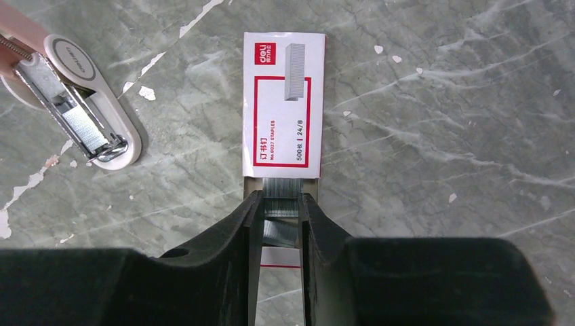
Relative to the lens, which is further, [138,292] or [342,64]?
[342,64]

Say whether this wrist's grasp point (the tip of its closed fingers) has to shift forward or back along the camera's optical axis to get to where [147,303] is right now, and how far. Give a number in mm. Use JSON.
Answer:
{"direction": "back", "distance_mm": 111}

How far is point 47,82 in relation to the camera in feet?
0.44

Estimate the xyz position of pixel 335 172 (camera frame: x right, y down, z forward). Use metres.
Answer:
(0.024, 0.006, 0.164)

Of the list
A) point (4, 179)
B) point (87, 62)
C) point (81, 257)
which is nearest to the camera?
point (81, 257)

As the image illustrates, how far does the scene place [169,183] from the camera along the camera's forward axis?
16.6 cm

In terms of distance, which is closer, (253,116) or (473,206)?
(253,116)

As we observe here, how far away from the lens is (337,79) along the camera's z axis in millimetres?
152

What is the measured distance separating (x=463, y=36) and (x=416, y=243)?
15.1 centimetres

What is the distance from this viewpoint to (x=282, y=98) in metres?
0.14

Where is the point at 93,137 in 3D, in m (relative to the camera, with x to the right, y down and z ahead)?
(-0.097, -0.012, 0.143)

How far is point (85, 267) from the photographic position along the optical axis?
0.03m

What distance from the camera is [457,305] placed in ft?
0.10

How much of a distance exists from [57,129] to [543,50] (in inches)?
10.18

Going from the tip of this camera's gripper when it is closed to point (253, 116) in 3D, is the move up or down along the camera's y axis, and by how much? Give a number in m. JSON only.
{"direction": "up", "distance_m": 0.041}

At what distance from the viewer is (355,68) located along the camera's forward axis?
151 millimetres

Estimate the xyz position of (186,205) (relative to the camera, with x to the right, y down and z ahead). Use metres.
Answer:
(-0.061, 0.025, 0.169)

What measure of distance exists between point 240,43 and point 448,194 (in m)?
0.14

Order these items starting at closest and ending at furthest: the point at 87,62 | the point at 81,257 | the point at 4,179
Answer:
the point at 81,257, the point at 87,62, the point at 4,179

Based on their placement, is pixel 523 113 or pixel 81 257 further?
pixel 523 113

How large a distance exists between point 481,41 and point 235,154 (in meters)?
0.14

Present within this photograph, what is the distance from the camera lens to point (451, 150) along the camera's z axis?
6.34 inches

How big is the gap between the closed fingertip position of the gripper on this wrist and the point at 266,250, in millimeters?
38

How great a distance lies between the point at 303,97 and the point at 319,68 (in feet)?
0.05

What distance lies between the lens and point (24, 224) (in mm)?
173

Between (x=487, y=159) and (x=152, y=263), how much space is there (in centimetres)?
17.8

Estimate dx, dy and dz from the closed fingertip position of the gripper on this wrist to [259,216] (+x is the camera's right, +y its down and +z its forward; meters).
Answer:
(-0.009, 0.005, -0.023)
